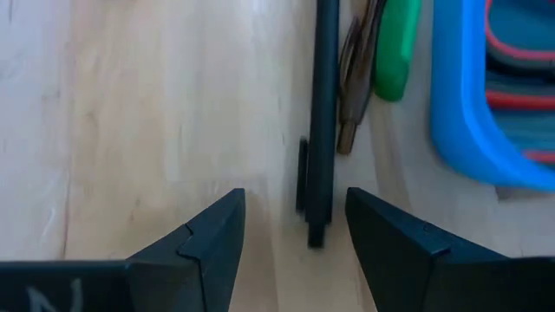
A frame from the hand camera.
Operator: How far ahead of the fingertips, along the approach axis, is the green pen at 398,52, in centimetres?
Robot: around 1.3 cm
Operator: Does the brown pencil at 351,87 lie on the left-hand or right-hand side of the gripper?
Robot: right
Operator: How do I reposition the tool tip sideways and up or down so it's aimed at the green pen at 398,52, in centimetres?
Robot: right 3.4 cm, up 5.5 cm
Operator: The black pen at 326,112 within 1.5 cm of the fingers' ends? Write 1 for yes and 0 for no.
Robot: 0
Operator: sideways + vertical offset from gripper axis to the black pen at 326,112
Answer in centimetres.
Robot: right 0.9 cm, up 3.3 cm
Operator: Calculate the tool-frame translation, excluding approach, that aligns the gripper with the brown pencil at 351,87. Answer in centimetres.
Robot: right 1.9 cm, up 4.2 cm
